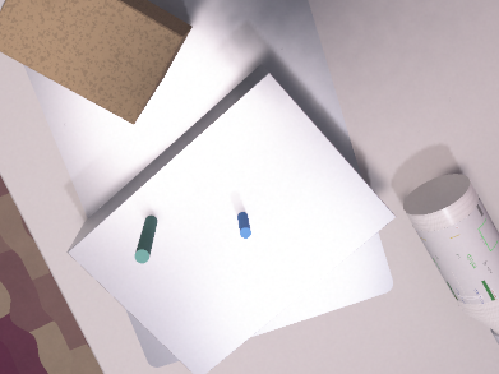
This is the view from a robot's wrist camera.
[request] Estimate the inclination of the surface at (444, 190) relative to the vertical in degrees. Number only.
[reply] 0
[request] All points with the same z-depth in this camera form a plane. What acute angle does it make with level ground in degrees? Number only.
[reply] 18
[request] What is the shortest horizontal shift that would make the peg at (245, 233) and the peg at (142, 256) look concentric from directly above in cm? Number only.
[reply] 6
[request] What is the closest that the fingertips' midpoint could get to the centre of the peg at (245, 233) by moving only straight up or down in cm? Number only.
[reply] 6
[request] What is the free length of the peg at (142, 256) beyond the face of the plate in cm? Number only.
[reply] 6
